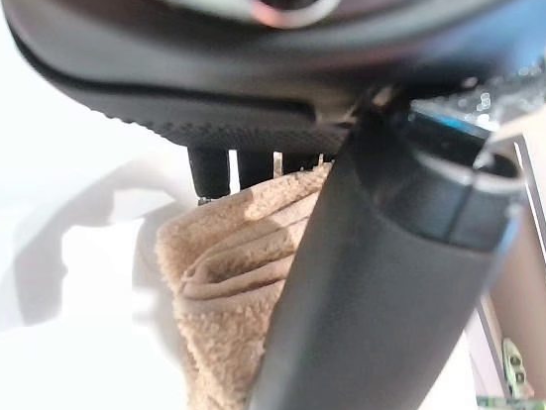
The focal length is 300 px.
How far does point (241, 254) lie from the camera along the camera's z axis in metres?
0.082

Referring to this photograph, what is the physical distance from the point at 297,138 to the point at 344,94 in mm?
19

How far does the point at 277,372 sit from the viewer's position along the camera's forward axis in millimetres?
60

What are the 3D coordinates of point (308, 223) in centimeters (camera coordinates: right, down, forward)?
(0.7, 0.4, 6.1)

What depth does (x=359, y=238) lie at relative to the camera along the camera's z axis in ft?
0.157

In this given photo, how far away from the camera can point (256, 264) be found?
0.267 ft

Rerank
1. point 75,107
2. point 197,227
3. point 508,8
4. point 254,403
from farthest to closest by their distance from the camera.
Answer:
point 75,107, point 197,227, point 254,403, point 508,8

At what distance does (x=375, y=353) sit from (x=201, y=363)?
45 mm

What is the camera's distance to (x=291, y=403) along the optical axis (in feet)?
0.195

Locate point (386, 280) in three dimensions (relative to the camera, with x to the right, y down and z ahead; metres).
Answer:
(0.018, 0.012, 0.047)

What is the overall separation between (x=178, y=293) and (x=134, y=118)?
0.043m

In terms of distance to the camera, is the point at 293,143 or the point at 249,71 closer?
the point at 249,71

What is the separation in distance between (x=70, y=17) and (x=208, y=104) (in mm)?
22

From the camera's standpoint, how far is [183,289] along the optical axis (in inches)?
3.01

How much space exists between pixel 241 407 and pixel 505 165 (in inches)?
2.99

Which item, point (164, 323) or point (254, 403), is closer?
point (254, 403)

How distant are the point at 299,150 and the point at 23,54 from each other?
0.059 m

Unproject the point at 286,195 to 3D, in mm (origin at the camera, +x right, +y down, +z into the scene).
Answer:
(5, -3, 98)

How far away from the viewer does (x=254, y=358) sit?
72mm

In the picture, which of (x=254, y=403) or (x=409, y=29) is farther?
(x=254, y=403)

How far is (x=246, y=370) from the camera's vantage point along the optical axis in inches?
2.81

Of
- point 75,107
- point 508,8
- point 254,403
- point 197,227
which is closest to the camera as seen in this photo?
point 508,8

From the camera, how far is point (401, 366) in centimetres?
5.1
